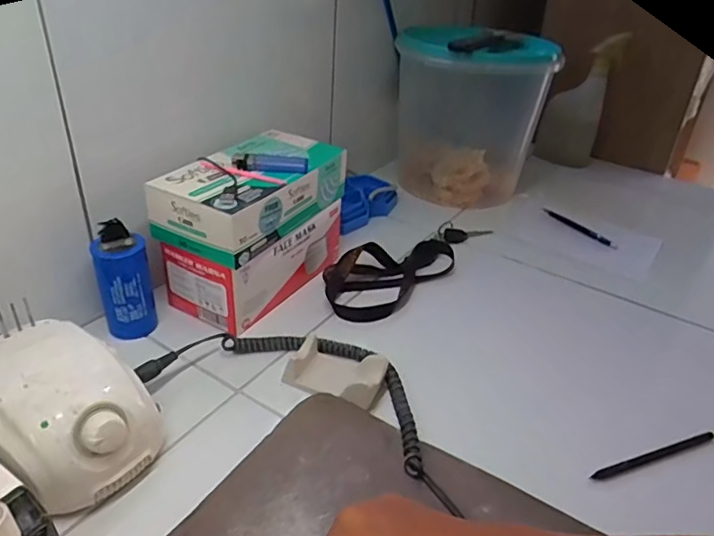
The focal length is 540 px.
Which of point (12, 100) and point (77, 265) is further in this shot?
point (77, 265)

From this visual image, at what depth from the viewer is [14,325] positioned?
0.442 m

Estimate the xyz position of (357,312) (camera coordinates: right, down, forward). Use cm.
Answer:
(0.0, 4.9, 60.5)

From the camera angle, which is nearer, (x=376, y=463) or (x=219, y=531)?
(x=219, y=531)

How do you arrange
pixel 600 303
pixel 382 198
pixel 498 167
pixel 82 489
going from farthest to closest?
pixel 498 167
pixel 382 198
pixel 600 303
pixel 82 489

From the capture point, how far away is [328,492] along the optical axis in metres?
0.421

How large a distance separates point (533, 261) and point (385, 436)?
14.74 inches

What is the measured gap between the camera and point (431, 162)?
0.907m

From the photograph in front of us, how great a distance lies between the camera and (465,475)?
17.17 inches

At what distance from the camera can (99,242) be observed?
52.6cm

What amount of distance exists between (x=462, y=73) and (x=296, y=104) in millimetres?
254

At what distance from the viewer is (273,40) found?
0.778 m

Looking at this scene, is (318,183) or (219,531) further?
(318,183)

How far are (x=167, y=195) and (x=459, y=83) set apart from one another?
0.505 metres

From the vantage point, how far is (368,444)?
0.464 metres

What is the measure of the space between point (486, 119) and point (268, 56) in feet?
1.136

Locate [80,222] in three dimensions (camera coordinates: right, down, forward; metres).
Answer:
(-0.270, -0.045, 0.530)

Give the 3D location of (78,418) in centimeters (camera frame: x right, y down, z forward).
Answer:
(-19.7, 10.7, 38.4)

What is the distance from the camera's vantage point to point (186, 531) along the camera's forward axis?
38.6 cm

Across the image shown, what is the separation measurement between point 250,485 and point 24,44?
40.6cm

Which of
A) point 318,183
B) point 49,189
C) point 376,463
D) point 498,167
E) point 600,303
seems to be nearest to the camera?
point 376,463

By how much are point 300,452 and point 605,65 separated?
0.963 m

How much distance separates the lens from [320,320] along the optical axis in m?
0.631
